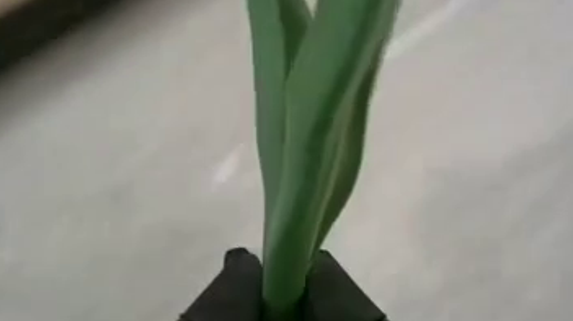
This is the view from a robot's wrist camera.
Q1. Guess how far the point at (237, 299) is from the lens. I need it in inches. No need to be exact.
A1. Around 3 in

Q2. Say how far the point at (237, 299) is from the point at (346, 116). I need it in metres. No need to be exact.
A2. Around 0.03 m

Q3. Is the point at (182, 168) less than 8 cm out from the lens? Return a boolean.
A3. False

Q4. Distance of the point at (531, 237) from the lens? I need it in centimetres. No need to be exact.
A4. Around 25 cm

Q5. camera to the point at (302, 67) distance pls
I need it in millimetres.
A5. Around 86 mm

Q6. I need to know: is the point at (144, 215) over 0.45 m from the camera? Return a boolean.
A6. False

